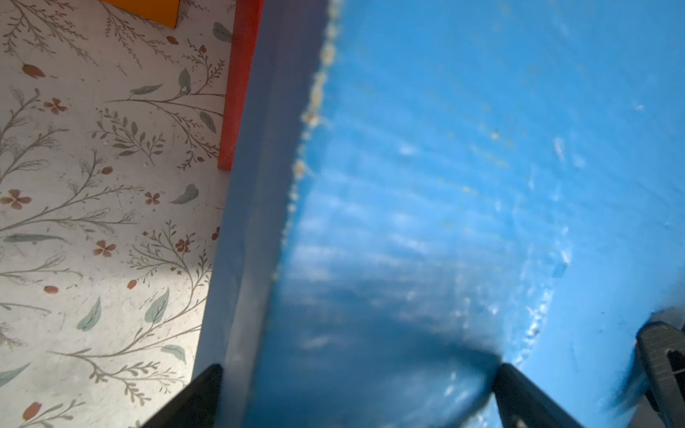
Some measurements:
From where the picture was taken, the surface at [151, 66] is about 28.3 cm away.
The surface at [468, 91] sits 4.9 cm from the camera.
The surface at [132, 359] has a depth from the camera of 25.3 cm.
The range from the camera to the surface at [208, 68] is 31.3 cm.
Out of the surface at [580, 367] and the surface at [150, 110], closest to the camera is the surface at [580, 367].
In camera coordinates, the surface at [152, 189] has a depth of 27.4 cm.
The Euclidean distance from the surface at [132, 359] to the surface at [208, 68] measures 28.1 cm.
